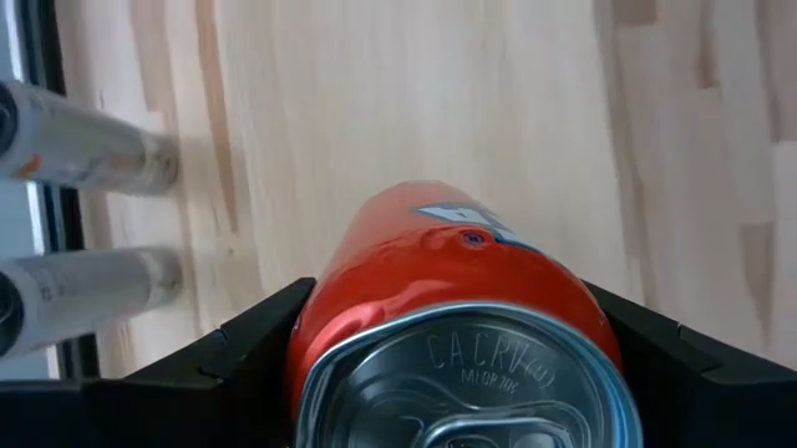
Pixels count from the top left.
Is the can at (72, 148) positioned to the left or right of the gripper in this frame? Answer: Left.
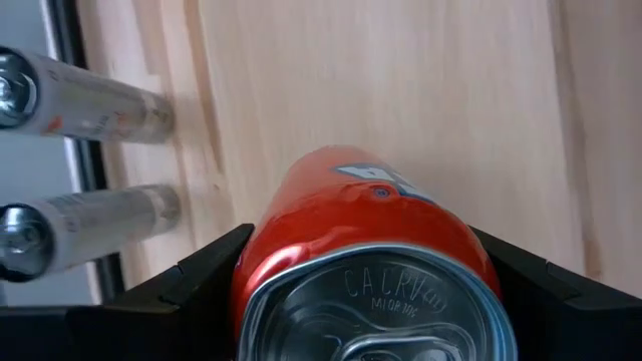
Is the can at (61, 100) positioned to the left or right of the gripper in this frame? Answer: Left.
